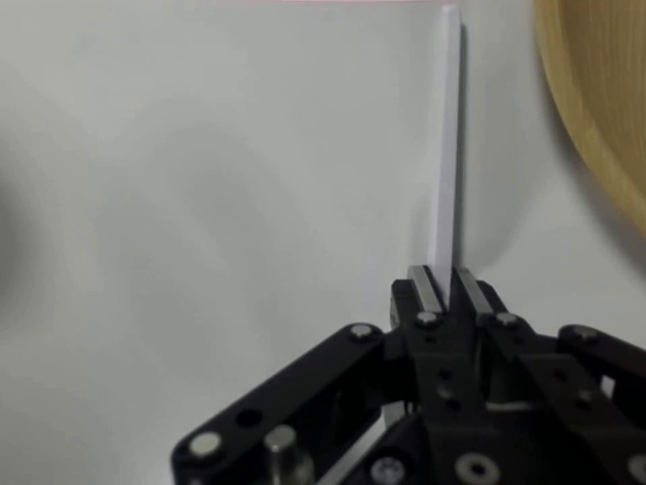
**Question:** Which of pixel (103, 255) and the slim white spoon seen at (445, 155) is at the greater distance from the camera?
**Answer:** The farther one is pixel (103, 255).

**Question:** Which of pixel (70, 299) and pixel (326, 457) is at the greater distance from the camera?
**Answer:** The farther one is pixel (70, 299).

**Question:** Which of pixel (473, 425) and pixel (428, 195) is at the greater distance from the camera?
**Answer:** The farther one is pixel (428, 195).

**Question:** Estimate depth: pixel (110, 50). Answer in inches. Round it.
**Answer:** 6 in or so.

